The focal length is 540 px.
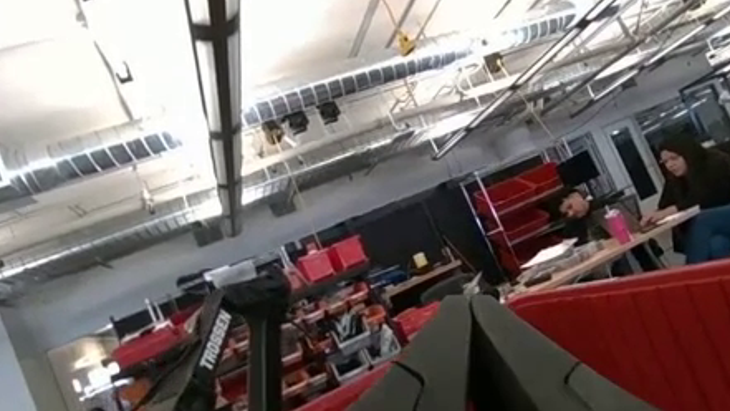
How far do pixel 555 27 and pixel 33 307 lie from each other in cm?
511.1

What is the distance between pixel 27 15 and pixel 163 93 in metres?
1.00

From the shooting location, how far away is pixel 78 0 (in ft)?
9.03

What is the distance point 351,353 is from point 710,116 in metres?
4.36

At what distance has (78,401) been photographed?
15.639ft

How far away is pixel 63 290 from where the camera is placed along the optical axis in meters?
4.98

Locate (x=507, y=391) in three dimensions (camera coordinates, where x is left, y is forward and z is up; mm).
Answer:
(-20, 72, -26)

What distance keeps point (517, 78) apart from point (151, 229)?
347.2 cm

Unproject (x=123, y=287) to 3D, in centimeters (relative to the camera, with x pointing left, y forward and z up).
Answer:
(217.4, 501.6, -74.9)

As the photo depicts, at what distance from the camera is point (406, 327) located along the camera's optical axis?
2.47m

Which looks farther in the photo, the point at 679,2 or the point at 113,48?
the point at 679,2

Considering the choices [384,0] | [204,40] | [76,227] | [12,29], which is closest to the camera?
[204,40]

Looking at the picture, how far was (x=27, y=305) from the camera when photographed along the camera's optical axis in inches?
194.52

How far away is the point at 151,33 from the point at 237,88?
31.58 inches

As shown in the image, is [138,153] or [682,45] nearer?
[138,153]

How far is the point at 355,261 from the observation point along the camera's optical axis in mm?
2368

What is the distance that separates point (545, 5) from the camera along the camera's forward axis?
14.301 ft

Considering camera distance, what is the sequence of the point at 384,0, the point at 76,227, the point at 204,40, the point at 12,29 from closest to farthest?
the point at 204,40 < the point at 12,29 < the point at 384,0 < the point at 76,227

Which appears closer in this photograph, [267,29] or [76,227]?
[267,29]

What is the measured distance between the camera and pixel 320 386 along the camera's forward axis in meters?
2.23

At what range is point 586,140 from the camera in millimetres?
4898

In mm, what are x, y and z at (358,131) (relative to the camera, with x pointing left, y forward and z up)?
(47, 4817, 649)

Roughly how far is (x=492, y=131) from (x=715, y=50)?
2171mm
